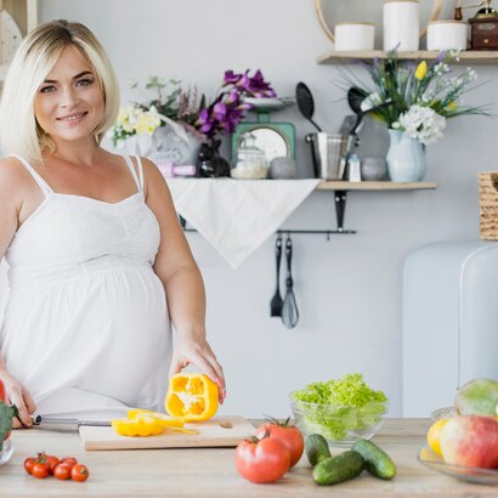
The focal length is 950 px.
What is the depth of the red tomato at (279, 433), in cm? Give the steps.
Edge pixels: (260, 424), (298, 462)
True size ≈ 7.8 cm
Size in pixels = sqrt((298 - 260)^2 + (462 - 424)^2) = 54 px
Distance = focal length * true size / size in pixels = 950 * 7.8 / 54 = 137.2 cm
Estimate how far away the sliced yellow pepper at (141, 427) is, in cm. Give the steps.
Edge pixels: (113, 430), (162, 422)
True size ≈ 8.2 cm
Size in pixels = sqrt((162 - 113)^2 + (430 - 422)^2) = 50 px
Distance = focal length * true size / size in pixels = 950 * 8.2 / 50 = 155.8 cm
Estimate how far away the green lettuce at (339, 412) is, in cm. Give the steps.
Edge pixels: (291, 408), (387, 408)
True size ≈ 15.9 cm
Size in pixels = 387 - 291 = 96 px
Distance = focal length * true size / size in pixels = 950 * 15.9 / 96 = 157.3 cm
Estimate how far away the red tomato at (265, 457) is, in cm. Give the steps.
Edge pixels: (234, 460), (290, 460)
True size ≈ 7.9 cm
Size in pixels = 290 - 234 = 56 px
Distance = focal length * true size / size in pixels = 950 * 7.9 / 56 = 134.0 cm
